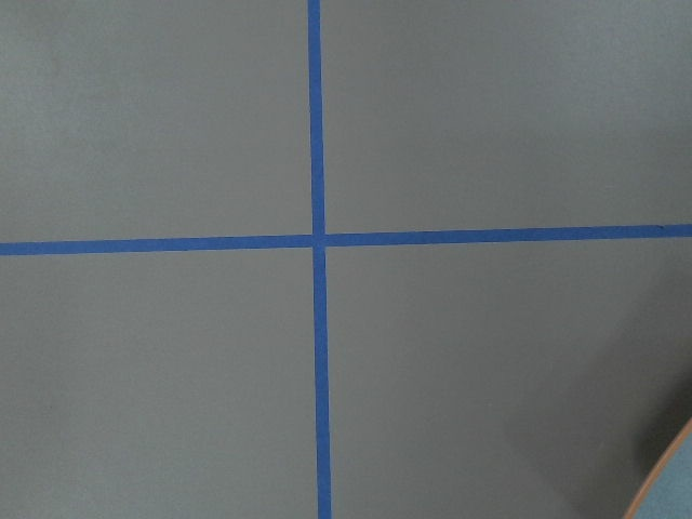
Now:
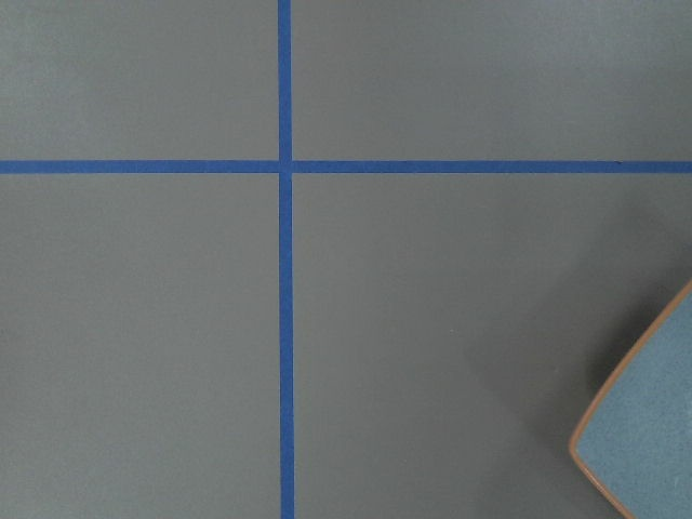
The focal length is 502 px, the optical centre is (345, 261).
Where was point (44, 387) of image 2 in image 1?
[89, 462]
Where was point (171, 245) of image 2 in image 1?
[209, 321]
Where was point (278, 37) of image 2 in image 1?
[310, 113]
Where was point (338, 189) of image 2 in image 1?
[372, 262]
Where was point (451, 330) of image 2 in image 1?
[489, 404]
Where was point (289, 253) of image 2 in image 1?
[323, 327]
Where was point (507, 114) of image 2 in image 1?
[542, 180]
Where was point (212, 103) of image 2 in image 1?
[247, 180]
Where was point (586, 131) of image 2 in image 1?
[625, 195]
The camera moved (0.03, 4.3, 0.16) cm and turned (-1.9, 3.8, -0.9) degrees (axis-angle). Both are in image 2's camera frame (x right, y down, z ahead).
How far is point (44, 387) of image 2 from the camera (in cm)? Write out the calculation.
In image 1: (89, 462)
Lens distortion: small
With the camera's turn undone = (89, 462) rotated by (1.9, -3.8, 0.9) degrees = (46, 446)
Shift in y = 446 - 387 = 59 px
Pixels from centre = 446 - 261 = 185 px
Depth = (focal length * move down - pixels from centre * move ahead) / shift = (502 * 4.3 - 185 * 0.16) / 59 = (2158.6 - 29.6) / 59 = 2129 / 59 = 36.1 cm
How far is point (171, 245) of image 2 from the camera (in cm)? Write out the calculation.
In image 1: (209, 321)
Lens distortion: small
With the camera's turn undone = (209, 321) rotated by (1.9, -3.8, 0.9) degrees = (172, 303)
Shift in y = 303 - 245 = 58 px
Pixels from centre = 303 - 261 = 42 px
Depth = (focal length * move down - pixels from centre * move ahead) / shift = (502 * 4.3 - 42 * 0.16) / 58 = (2158.6 - 6.72) / 58 = 2151.88 / 58 = 37.1 cm
